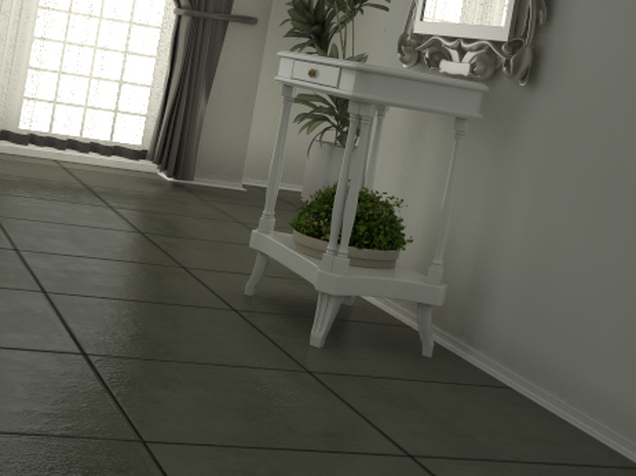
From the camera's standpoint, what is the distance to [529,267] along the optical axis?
344 cm

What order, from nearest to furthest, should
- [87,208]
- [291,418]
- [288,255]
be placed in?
[291,418], [288,255], [87,208]

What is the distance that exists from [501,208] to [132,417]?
1463 mm

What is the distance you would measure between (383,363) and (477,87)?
2.68ft

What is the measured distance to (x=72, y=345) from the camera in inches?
118

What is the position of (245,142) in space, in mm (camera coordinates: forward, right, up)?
(6850, -408, 540)

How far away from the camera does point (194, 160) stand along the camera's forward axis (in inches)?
258

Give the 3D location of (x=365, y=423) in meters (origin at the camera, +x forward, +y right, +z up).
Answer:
(2.82, 0.10, -0.41)

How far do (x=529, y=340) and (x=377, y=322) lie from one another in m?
0.66

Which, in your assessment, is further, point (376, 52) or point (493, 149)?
point (376, 52)

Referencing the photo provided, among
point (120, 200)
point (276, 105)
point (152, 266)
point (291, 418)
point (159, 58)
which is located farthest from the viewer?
point (276, 105)

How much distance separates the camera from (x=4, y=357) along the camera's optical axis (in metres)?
2.80

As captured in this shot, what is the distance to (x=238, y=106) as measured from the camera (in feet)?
22.3

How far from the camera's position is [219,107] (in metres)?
6.75

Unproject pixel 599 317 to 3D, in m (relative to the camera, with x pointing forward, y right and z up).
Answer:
(3.13, 0.70, -0.19)

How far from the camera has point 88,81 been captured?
21.1 feet

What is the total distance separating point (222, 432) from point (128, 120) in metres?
4.19

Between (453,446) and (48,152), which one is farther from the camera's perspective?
(48,152)

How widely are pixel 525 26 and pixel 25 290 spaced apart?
1.62 m

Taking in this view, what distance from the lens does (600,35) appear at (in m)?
3.22

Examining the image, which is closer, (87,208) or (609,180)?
(609,180)

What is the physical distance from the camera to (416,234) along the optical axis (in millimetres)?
4057

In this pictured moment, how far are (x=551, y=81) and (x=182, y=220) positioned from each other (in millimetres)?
2318
